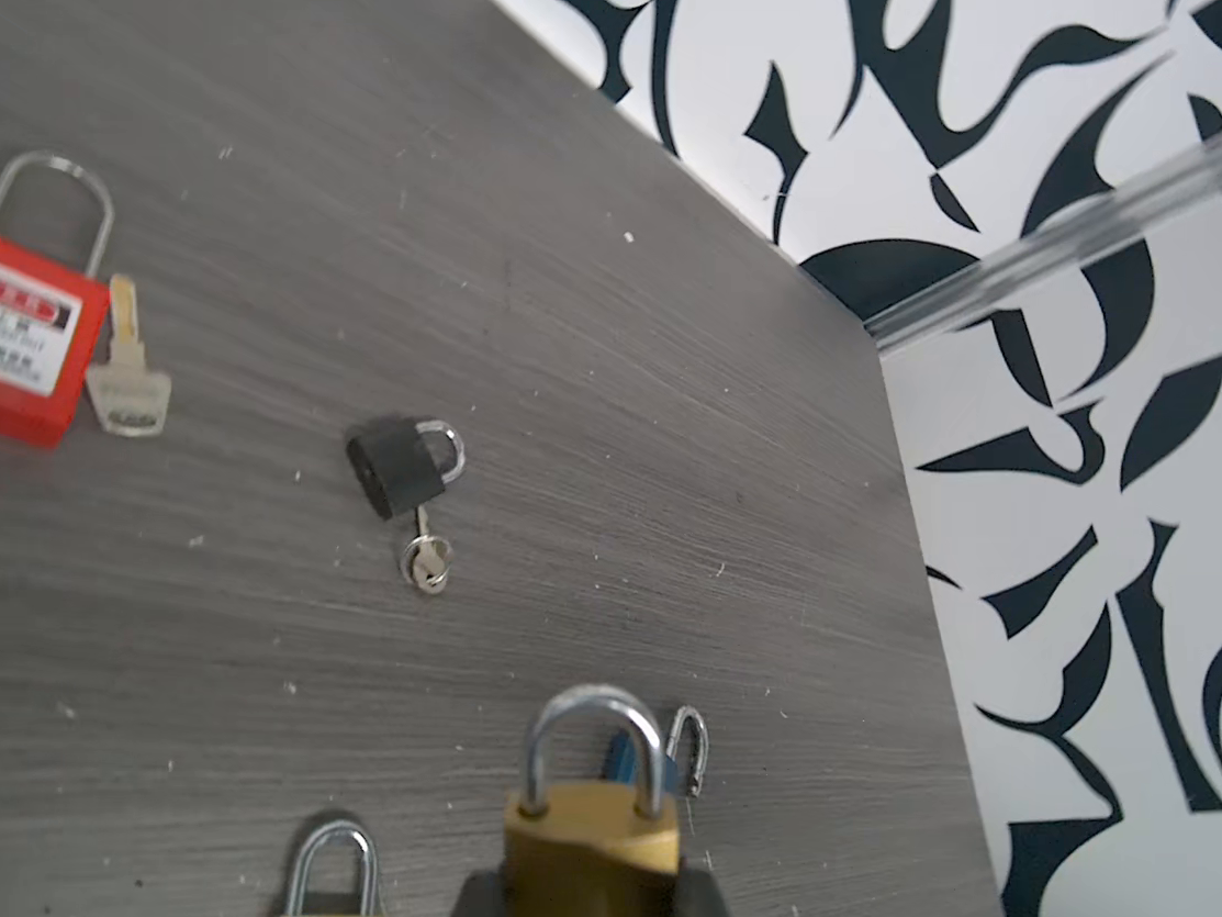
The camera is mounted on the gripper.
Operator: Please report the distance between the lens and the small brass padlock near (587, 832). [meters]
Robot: It's roughly 0.086 meters from the lens.
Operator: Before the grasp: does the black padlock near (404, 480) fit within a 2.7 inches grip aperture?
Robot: yes
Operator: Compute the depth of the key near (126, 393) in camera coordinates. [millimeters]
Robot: It's roughly 234 millimeters from the lens.
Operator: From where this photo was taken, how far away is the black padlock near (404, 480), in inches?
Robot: The camera is 11.3 inches from the black padlock near (404, 480).
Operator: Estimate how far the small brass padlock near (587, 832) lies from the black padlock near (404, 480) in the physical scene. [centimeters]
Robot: They're about 21.8 centimeters apart.
